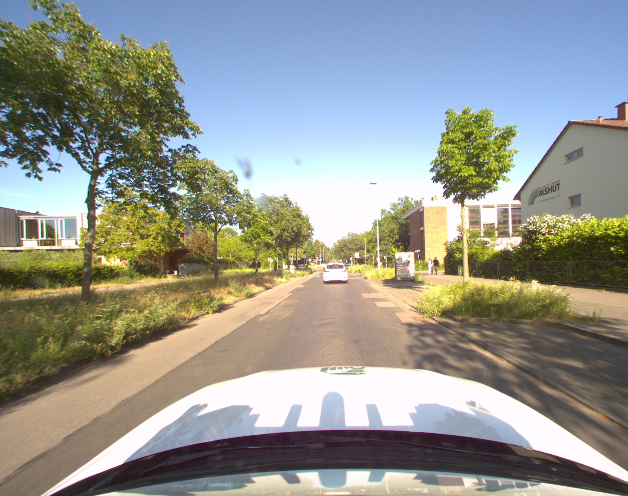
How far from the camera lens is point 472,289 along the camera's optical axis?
7.05 meters

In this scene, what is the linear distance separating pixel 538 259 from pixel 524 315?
359 inches

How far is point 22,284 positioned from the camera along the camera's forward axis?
51.6ft

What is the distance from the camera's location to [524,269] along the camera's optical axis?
13202 mm

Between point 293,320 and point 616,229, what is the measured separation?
11204 millimetres

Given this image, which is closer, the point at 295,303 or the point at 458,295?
the point at 458,295

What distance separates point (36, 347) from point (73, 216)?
37.0 meters

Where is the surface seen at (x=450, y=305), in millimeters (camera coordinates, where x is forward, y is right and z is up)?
(7194, 3759, -1553)

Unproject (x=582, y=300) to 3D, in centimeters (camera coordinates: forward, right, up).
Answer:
(716, 769, -148)

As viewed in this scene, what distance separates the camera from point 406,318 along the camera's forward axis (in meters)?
7.31

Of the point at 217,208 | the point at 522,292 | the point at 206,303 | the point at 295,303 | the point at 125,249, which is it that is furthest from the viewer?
the point at 125,249

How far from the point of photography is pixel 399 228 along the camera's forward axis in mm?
62354

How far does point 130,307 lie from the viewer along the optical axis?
22.6 feet

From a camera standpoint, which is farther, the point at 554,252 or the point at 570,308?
the point at 554,252

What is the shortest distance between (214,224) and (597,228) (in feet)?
61.3

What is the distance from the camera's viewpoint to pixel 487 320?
6109mm

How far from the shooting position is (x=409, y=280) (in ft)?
59.0

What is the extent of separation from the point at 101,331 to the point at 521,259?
1716 cm

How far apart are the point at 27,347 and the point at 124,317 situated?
4.67 feet

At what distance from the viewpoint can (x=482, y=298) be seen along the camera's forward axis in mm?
6451

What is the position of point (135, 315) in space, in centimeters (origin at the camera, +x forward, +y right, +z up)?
(611, -370, -141)

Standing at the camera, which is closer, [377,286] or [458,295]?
[458,295]

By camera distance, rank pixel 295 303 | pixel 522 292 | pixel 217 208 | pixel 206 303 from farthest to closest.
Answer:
pixel 217 208 > pixel 295 303 > pixel 206 303 > pixel 522 292
